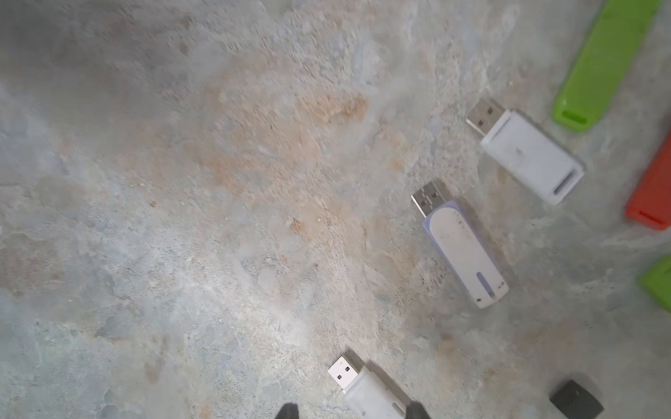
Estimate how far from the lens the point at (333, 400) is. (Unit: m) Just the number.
0.157
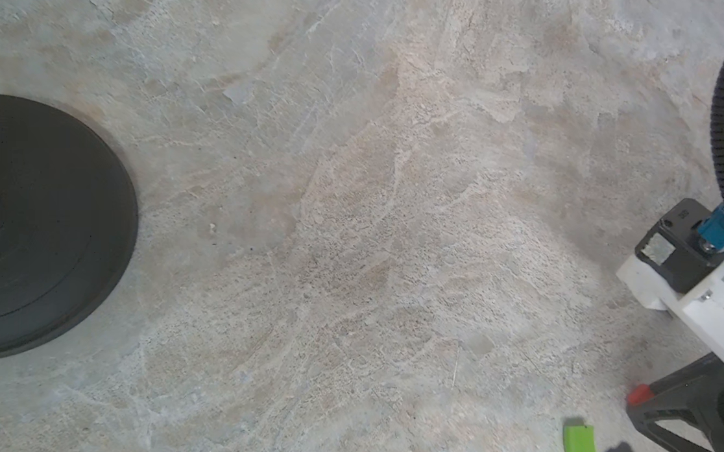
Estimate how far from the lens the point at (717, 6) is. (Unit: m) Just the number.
0.390
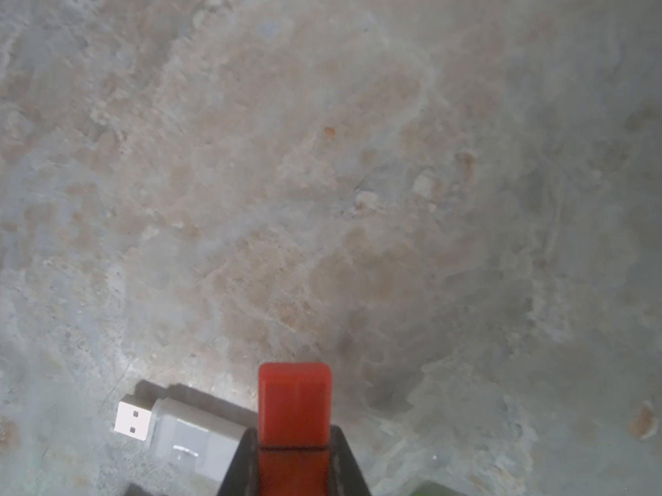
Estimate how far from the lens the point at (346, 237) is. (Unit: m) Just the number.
0.102
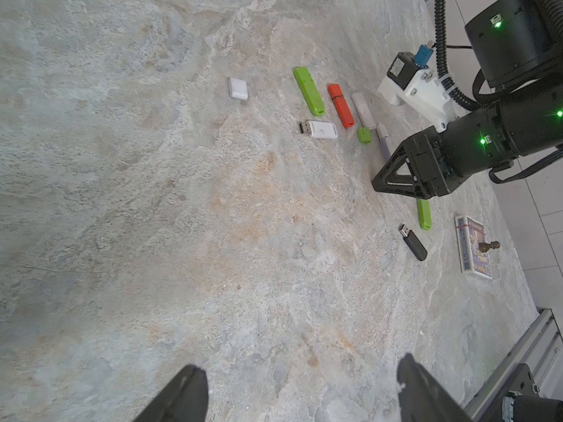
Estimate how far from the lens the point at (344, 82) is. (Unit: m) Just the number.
0.407
